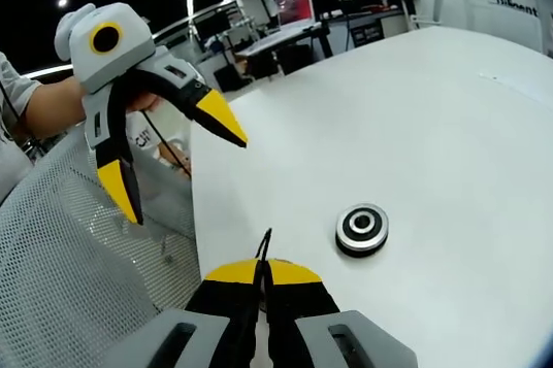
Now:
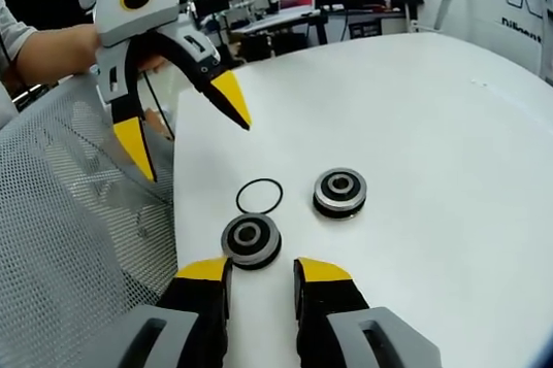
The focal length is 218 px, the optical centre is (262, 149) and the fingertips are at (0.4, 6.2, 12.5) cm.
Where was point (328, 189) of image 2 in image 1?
[350, 229]
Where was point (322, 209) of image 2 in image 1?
[345, 250]
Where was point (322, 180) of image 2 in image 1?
[343, 220]
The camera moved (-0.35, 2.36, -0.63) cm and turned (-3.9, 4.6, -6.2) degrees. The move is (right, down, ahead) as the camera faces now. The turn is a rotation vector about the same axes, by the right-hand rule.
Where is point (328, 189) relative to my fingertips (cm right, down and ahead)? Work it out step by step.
Match in image 1: (350, 229)
Lens distortion: too large to triangulate
Depth by eye ≈ 15.7 cm
Right of the camera ≈ 4.9 cm
Down from the camera ≈ 3.0 cm
Offset = (right, down, depth) − fingertips = (4.9, 3.0, 15.7) − (0.4, 6.2, 12.5) = (4.5, -3.2, 3.2) cm
Would the fingertips close on that exact spot? no
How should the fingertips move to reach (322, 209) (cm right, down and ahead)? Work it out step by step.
Match in image 1: (345, 250)
Lens distortion: too large to triangulate
Depth by eye ≈ 15.4 cm
Right of the camera ≈ 4.4 cm
Down from the camera ≈ 4.5 cm
Offset = (right, down, depth) − fingertips = (4.4, 4.5, 15.4) − (0.4, 6.2, 12.5) = (4.0, -1.7, 2.9) cm
Would the fingertips close on that exact spot? no
